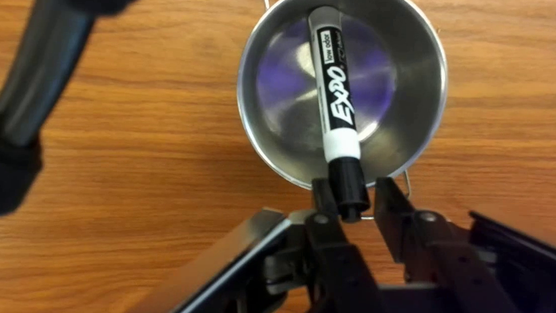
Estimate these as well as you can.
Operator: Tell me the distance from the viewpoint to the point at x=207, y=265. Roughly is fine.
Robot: 103 millimeters, roughly.
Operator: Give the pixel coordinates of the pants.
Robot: The camera can't see the pants from here.
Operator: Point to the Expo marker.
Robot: x=335, y=87
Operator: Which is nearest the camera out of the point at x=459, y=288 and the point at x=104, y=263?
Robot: The point at x=459, y=288 is nearer.
